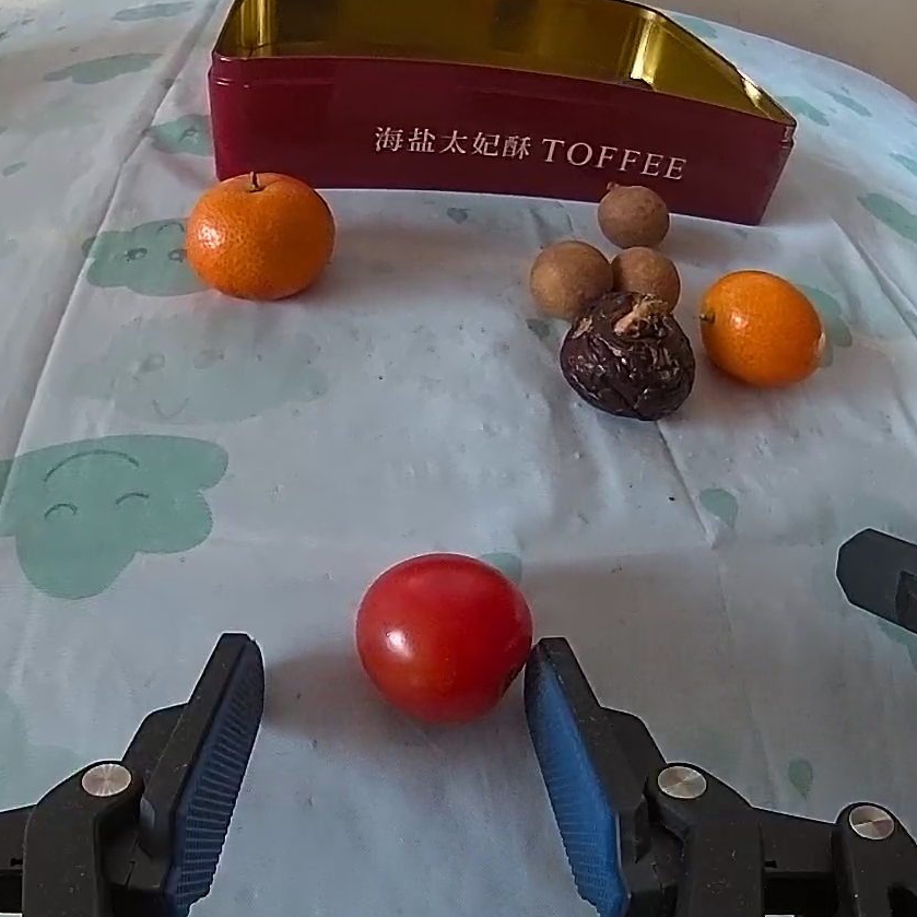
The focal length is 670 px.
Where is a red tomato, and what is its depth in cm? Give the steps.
Location: (443, 636)
Endpoints: (363, 597), (517, 674)
Apparent span = √((517 - 363)² + (674 - 597)²) = 172 px
Actual span ≈ 3.0 cm
Depth = focal length · actual span / apparent span = 670 · 3.0 / 172 = 11.7 cm
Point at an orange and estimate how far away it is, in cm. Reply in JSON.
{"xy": [762, 329], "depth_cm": 16.6}
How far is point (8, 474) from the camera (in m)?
0.148
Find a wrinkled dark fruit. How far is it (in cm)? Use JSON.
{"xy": [629, 355], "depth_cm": 16.0}
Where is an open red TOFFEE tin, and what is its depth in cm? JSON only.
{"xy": [496, 145], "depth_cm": 21.9}
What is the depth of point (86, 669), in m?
0.123
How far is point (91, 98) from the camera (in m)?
0.281
